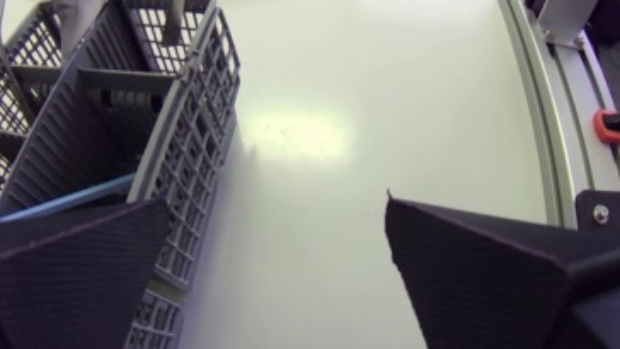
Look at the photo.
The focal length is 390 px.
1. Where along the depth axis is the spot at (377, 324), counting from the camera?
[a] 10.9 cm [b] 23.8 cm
[b] 23.8 cm
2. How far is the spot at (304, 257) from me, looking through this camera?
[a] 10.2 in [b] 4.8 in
[a] 10.2 in
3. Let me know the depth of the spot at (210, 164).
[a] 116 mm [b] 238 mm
[b] 238 mm
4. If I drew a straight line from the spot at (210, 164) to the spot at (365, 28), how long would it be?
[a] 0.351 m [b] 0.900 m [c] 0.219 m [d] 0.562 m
[c] 0.219 m
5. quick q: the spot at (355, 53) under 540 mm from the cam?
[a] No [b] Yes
[b] Yes
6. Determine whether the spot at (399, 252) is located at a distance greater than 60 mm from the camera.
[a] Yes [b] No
[a] Yes
